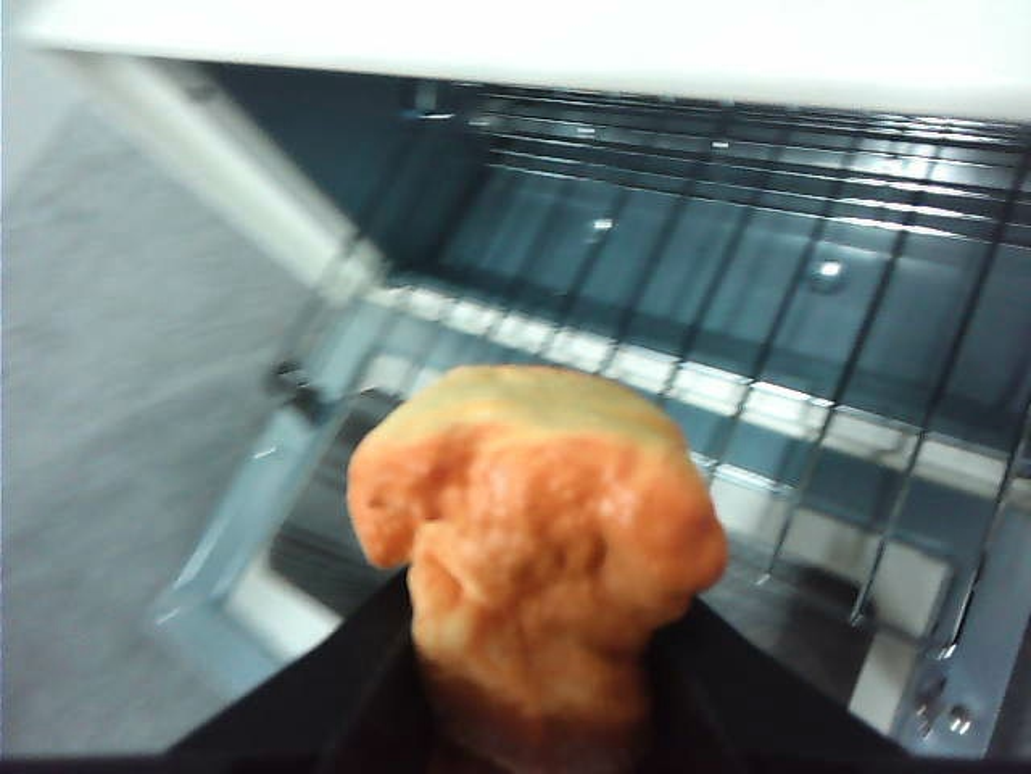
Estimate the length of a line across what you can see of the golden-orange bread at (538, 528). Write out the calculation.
Real size ≈ 5.1 cm
Edge pixels: (463, 368), (636, 734)
Size in the image = √((636 - 463)² + (734 - 368)²) = 405 px
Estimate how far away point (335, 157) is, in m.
0.300
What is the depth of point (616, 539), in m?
0.079
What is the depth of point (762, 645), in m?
0.238
